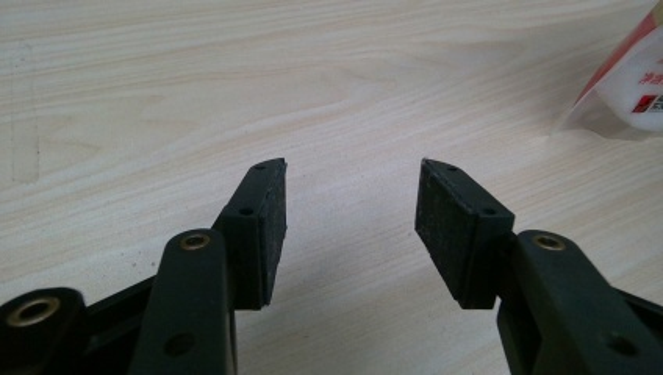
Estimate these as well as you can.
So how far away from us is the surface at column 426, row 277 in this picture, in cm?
13.2 centimetres
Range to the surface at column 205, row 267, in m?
0.065 metres
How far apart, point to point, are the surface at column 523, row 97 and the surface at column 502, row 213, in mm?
142 millimetres
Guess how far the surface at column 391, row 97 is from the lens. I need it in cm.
17.8 centimetres
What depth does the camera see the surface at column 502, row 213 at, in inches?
3.1 inches
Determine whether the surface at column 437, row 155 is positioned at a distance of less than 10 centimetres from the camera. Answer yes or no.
no
